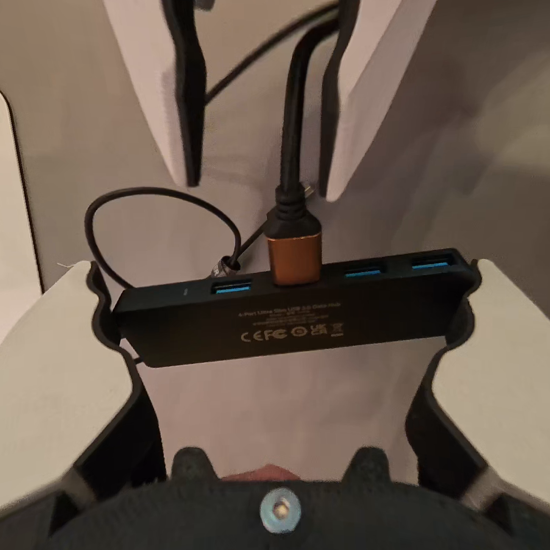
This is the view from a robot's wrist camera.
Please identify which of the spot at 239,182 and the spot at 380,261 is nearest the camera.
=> The spot at 380,261
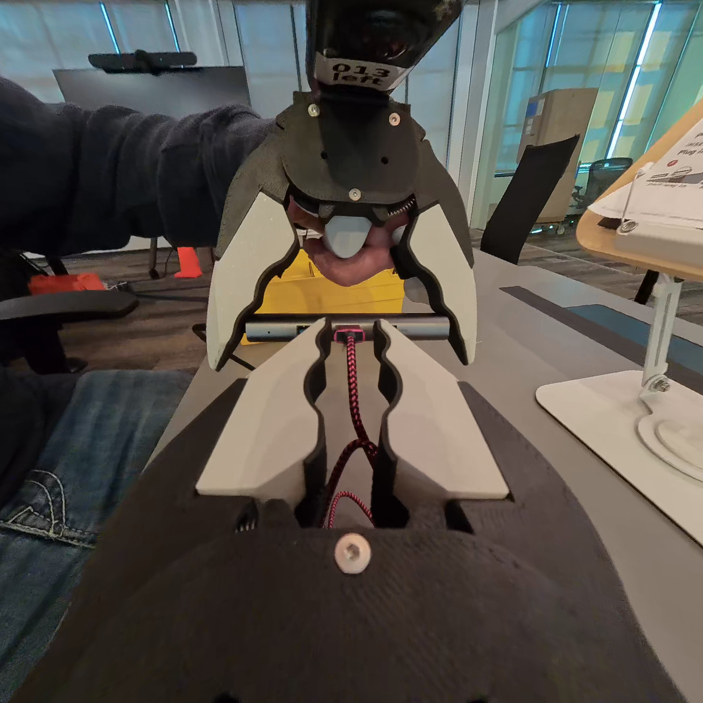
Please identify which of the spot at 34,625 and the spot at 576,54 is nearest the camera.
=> The spot at 34,625
